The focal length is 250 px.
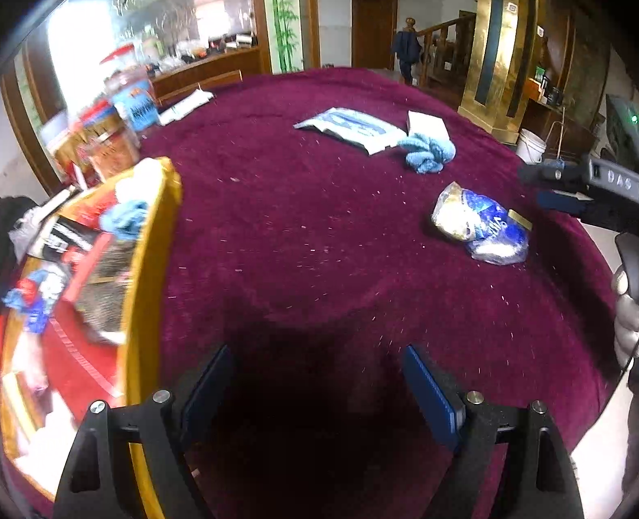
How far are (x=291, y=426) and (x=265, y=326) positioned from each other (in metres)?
0.063

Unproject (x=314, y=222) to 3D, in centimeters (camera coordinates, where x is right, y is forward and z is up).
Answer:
(-0.4, 20.3, 3.0)

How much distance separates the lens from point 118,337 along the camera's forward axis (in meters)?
0.130

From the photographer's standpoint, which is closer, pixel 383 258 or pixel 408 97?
pixel 383 258

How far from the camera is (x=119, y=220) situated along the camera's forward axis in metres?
0.167

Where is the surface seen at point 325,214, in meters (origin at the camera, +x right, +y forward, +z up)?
(0.005, 0.208, 0.038)

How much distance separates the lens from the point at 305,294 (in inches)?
6.39

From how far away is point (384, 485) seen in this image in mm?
89

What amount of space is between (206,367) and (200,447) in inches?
2.85

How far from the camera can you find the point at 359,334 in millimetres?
144

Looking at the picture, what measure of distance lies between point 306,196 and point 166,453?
21.4cm

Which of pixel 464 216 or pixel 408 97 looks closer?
pixel 464 216

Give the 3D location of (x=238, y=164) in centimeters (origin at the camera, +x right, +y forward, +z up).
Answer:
(-9.3, 26.7, 11.2)

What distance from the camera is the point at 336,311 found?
15.4 centimetres

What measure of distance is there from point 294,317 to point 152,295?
0.327 ft

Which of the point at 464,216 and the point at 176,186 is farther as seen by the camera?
the point at 176,186

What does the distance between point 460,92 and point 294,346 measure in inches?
127.98

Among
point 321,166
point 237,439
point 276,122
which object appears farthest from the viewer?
point 276,122

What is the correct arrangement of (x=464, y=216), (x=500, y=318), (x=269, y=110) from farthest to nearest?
(x=269, y=110) > (x=464, y=216) > (x=500, y=318)

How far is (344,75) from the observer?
0.530m

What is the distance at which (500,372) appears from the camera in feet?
0.394

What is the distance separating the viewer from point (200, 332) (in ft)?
0.480
